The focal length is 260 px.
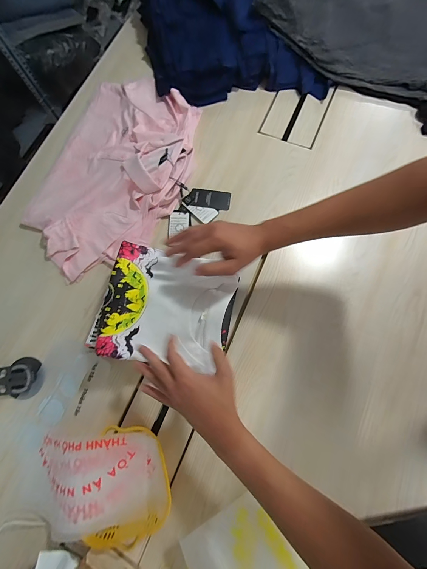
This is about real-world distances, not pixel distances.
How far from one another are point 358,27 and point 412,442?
41.78 inches

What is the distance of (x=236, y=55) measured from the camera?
2.189ft

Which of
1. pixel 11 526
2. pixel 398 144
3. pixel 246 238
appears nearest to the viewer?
pixel 246 238

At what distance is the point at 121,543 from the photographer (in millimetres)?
435

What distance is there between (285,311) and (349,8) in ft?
2.92

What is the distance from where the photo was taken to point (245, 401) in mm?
535

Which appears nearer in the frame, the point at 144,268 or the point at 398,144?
the point at 144,268

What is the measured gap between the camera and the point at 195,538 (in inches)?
16.98

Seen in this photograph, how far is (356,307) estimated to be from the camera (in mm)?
586

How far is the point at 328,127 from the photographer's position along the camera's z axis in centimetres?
69.6

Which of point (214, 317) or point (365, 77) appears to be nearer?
point (214, 317)

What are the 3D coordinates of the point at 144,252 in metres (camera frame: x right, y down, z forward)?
(-0.137, -0.064, 0.528)

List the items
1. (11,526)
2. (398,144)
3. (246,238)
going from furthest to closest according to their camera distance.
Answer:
(398,144), (11,526), (246,238)

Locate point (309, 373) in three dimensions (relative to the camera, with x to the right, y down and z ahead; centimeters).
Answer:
(20.5, 19.0, 56.5)

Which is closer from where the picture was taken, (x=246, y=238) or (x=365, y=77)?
(x=246, y=238)

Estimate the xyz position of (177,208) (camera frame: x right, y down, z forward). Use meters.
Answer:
(-0.091, -0.190, 0.661)

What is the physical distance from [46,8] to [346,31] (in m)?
1.48

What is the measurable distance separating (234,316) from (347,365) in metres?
0.26

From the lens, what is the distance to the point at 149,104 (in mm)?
716

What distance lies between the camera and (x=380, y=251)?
1.924 feet

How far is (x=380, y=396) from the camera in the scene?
545mm

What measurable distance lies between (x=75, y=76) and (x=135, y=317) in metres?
1.71

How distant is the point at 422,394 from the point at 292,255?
383 millimetres
